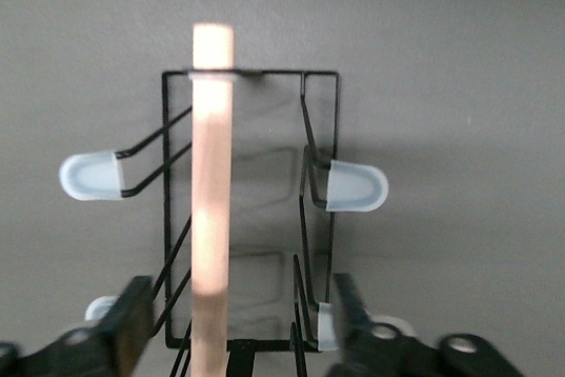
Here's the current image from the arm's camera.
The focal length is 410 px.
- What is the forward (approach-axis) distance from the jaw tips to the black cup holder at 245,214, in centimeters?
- Approx. 16.3 centimeters.
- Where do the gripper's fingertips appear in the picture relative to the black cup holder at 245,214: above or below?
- Below.
